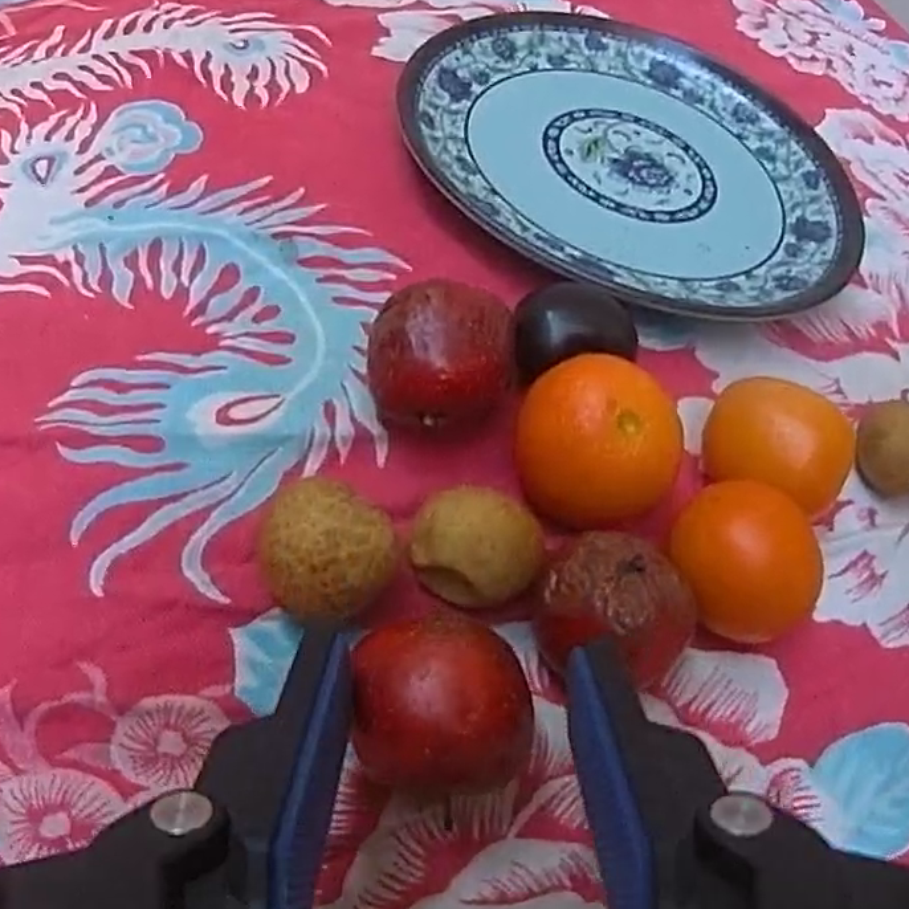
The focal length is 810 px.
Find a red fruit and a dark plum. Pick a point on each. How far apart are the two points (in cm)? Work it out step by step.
Red fruit: at (440, 701), depth: about 11.7 cm
Dark plum: at (573, 325), depth: about 17.2 cm
Gap across the image: about 7.0 cm
Depth gap = 17.2 - 11.7 = 5.5 cm
Distance = sqrt(gap across the image^2 + depth gap^2) = sqrt(7.0^2 + 5.5^2) = 8.9 cm
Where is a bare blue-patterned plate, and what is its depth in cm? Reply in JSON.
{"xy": [486, 61], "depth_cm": 24.7}
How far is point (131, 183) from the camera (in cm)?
20.0
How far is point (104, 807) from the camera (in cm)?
12.3
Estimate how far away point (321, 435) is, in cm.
17.0
